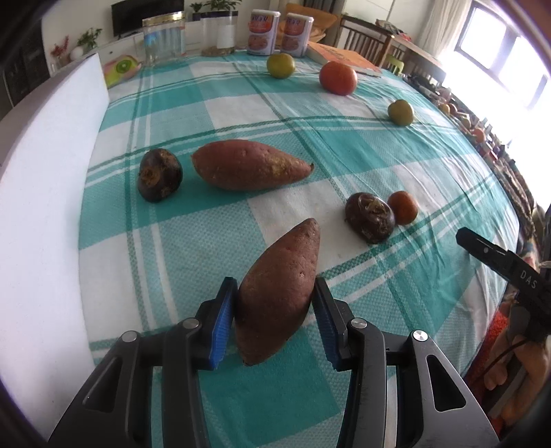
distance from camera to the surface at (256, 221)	15.8 cm
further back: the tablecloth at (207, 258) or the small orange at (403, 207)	the small orange
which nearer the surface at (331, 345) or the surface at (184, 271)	the surface at (331, 345)
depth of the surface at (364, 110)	28.5 cm
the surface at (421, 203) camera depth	20.3 cm
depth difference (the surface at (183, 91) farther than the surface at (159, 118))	3.8 cm
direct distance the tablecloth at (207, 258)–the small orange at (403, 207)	16.6 cm
